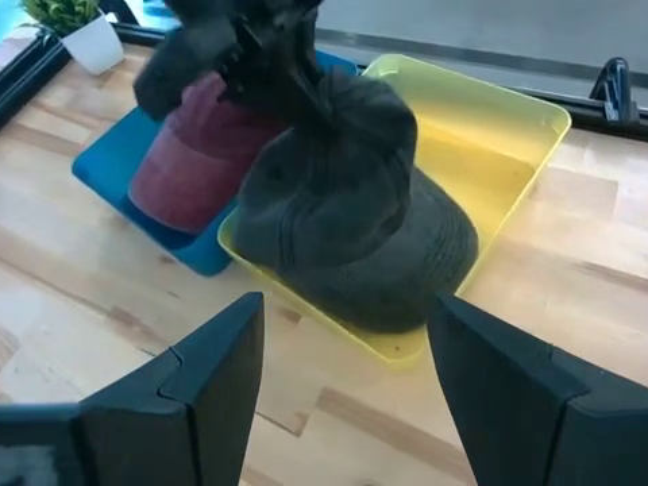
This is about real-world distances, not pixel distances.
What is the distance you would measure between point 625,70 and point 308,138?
326 mm

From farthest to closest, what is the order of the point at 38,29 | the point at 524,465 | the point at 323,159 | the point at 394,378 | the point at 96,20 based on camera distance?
1. the point at 38,29
2. the point at 96,20
3. the point at 394,378
4. the point at 323,159
5. the point at 524,465

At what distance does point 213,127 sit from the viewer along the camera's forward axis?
0.38 metres

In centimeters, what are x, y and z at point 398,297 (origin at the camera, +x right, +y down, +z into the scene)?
(5.5, 4.0, 32.5)

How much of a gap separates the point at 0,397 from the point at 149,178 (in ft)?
0.79

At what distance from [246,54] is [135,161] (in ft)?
0.93

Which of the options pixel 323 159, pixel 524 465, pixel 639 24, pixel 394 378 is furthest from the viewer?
pixel 639 24

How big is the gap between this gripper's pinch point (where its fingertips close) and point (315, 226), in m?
0.20

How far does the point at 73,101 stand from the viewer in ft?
1.94

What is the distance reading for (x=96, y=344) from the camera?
399 mm

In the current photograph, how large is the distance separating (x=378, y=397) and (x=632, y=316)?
0.20m

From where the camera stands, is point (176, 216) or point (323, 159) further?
point (176, 216)

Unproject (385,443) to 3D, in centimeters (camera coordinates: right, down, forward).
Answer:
(4.4, 14.5, 31.8)

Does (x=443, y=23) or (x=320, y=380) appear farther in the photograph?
(x=443, y=23)

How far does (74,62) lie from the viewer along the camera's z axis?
0.64 meters

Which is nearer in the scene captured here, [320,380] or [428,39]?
[320,380]

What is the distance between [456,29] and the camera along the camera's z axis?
5.785 feet

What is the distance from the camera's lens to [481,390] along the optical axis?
82 mm

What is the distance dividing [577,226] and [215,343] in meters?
0.38

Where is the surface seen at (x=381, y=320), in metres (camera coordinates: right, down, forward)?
(0.044, 0.059, 0.338)

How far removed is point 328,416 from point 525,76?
1.61m

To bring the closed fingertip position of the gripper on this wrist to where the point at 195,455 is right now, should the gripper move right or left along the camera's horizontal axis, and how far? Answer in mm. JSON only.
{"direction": "left", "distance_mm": 25}

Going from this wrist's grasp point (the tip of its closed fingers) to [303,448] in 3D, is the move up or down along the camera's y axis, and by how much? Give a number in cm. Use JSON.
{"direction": "down", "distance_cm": 13.4}

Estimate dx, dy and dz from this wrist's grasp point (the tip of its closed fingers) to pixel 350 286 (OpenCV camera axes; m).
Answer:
(0.011, 0.013, 0.213)

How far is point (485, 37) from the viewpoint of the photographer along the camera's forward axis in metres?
1.72

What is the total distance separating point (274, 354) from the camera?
366 mm

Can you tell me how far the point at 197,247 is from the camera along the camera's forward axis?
367 mm
